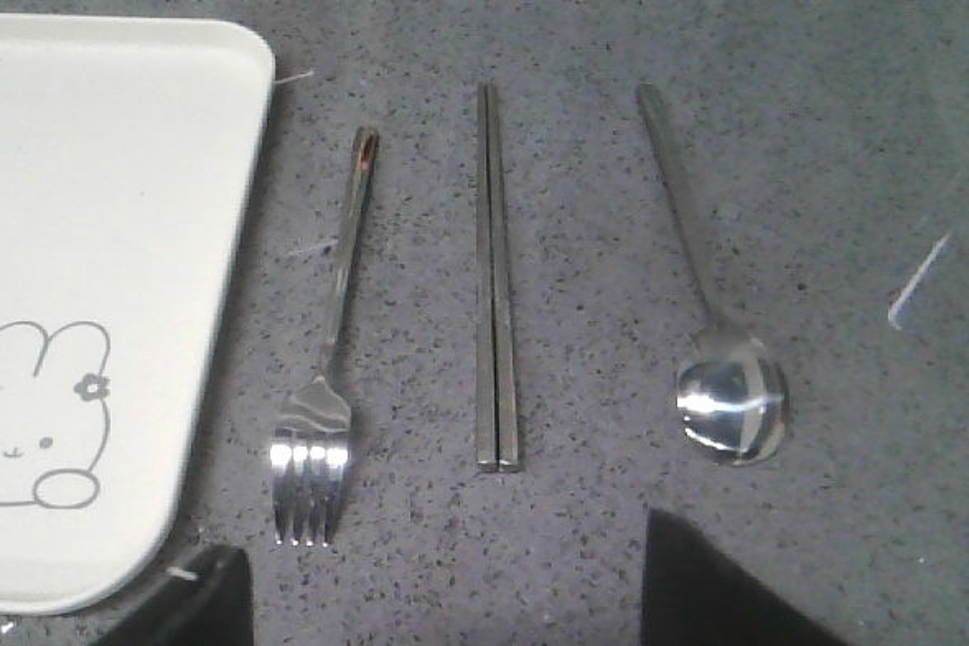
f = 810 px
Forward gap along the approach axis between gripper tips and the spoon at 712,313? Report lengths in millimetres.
186mm.
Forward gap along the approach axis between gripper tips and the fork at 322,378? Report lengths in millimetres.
165mm.
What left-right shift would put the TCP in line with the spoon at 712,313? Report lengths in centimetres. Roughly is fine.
10cm to the right.
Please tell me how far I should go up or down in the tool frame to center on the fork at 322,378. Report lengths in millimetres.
28mm down.
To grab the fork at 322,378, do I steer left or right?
Left.
